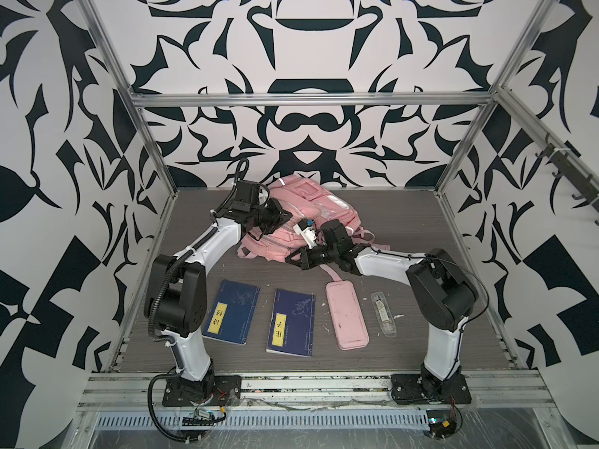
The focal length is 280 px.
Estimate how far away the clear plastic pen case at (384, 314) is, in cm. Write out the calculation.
Edges: (376, 290), (392, 338)
Physical span ≈ 15.0 cm
Apparent span = √((392 - 376)² + (338 - 290)²) = 51 px
Depth = focal length · physical span / apparent span = 280 · 15.0 / 51 = 82.4 cm
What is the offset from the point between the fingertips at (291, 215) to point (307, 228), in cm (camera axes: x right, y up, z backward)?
4.9, -3.9, 6.1
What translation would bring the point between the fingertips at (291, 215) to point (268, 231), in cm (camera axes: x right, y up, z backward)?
-6.6, -5.0, 6.4
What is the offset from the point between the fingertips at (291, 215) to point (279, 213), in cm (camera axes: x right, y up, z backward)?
-3.3, 0.3, 10.7
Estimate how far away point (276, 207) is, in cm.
81.5
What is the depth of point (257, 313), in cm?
89.6
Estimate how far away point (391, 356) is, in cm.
82.2
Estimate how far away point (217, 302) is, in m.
0.891
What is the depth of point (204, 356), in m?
0.645
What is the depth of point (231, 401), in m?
0.734
